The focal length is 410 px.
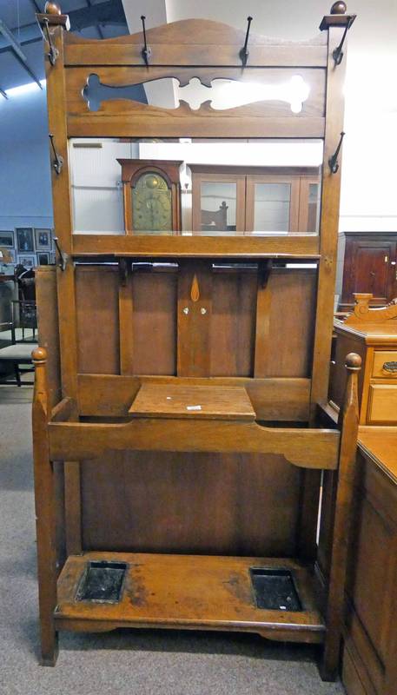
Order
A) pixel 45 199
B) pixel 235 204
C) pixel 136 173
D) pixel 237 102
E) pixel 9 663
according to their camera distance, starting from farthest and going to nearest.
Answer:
pixel 45 199
pixel 237 102
pixel 136 173
pixel 235 204
pixel 9 663

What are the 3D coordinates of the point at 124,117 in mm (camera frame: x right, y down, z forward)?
(-242, -754, 1340)

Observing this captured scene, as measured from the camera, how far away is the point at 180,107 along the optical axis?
1.33m

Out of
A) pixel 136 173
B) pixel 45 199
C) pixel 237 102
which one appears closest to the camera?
pixel 136 173

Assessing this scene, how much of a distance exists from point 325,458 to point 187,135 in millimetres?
1104

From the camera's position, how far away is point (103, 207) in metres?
1.64

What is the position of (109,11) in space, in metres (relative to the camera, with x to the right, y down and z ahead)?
(-1.16, -4.40, 5.35)

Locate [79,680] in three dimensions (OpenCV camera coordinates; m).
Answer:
(-0.37, 1.03, 1.26)

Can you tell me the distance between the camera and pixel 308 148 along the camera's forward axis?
143 centimetres

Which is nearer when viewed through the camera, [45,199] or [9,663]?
[9,663]

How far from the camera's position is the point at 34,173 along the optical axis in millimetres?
8547

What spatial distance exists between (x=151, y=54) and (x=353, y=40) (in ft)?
7.53

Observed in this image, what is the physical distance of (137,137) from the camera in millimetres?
1360

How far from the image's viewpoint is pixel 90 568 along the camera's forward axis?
1542 millimetres

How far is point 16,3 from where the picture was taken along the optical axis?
5.04 meters

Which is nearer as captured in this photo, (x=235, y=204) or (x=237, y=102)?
(x=235, y=204)

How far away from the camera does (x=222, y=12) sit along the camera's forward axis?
104 inches

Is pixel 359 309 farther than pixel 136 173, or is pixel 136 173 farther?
pixel 136 173

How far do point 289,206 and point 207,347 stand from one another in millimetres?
661

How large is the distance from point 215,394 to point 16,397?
11.2ft

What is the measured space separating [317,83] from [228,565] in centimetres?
171

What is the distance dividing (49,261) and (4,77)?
3.29 m

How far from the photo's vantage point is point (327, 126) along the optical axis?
131 cm
